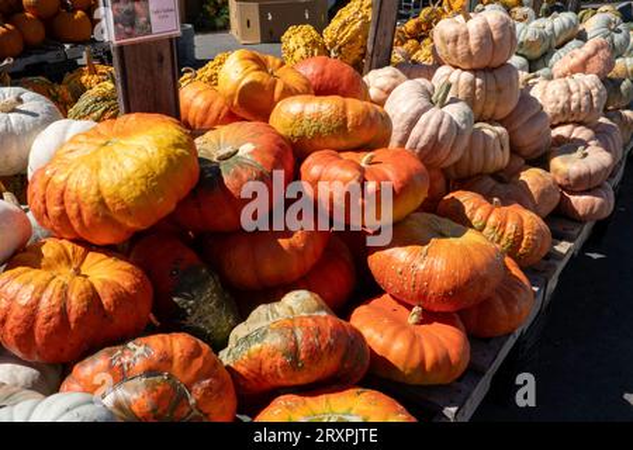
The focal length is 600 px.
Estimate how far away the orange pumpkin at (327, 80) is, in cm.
284.1
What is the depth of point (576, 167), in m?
3.609
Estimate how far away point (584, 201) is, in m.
3.646
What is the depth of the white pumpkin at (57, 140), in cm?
231.1
